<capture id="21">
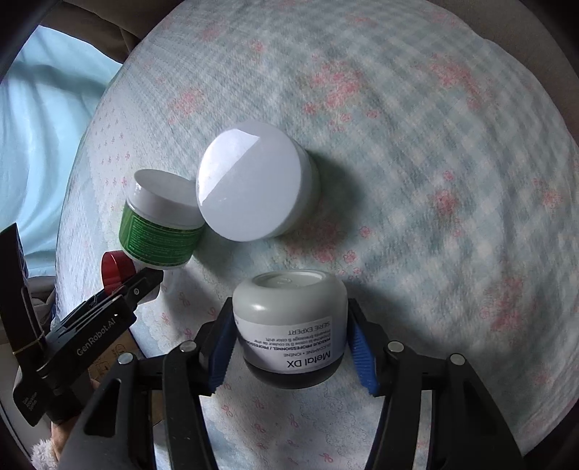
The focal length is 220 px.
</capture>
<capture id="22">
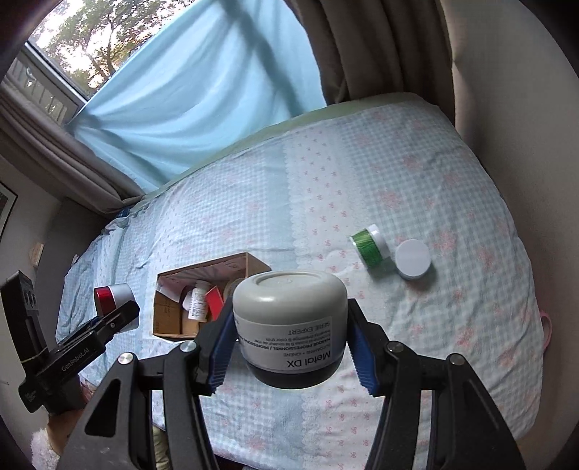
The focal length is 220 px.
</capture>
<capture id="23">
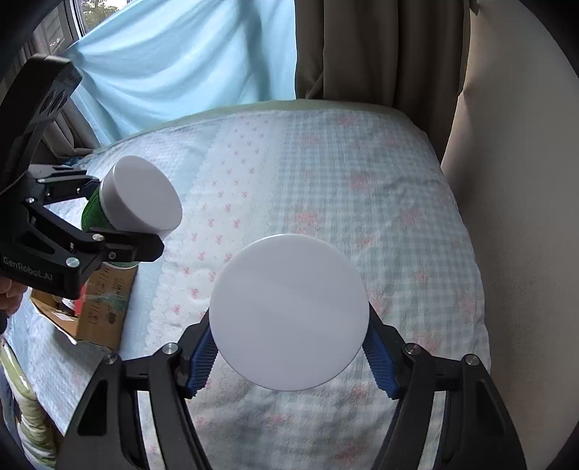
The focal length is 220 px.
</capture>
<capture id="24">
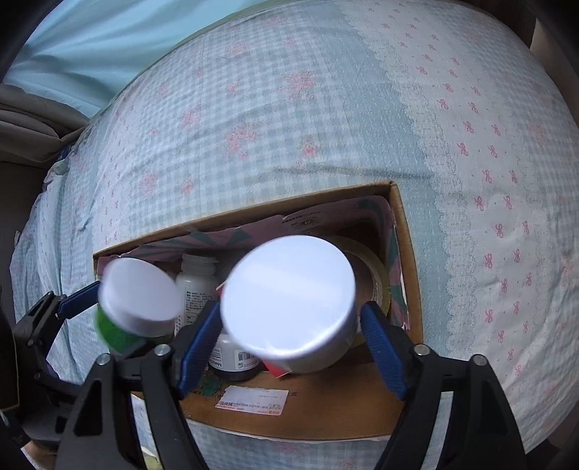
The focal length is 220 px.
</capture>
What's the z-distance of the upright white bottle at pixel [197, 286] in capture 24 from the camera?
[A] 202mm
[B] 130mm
A
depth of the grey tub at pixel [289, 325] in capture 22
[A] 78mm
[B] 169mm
A
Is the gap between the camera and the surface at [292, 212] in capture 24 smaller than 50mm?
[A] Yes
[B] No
B
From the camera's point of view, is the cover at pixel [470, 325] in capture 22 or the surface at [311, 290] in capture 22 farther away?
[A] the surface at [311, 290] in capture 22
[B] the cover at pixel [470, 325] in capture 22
B
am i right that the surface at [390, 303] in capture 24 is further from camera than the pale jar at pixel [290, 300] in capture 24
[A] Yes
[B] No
A
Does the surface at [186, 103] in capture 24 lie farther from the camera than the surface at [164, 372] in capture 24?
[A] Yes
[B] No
A
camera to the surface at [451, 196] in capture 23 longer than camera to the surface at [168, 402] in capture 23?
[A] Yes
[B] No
A
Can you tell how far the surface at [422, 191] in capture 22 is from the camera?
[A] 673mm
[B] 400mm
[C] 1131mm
B
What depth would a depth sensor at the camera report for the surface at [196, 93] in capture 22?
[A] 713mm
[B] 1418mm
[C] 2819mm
A
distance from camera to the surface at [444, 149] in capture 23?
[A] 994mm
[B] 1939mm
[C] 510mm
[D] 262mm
C
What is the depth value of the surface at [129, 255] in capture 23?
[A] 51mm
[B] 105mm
B
